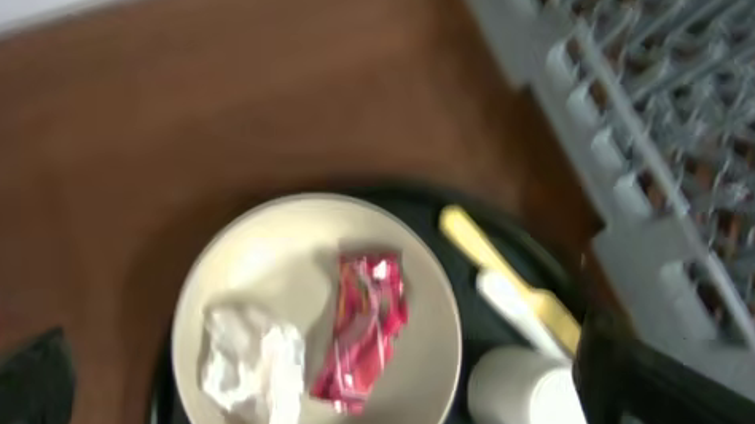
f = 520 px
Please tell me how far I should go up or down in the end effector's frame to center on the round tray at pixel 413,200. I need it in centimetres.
14.8 down
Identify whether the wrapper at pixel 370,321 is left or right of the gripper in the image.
right
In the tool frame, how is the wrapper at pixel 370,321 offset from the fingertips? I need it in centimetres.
3.2 right, 19.8 down and 22.4 forward
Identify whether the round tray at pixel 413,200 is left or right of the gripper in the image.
right
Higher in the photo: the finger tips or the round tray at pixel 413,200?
The round tray at pixel 413,200
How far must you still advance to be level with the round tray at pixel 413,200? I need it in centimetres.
31.8
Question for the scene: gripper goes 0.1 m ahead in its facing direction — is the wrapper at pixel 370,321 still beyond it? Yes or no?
Yes
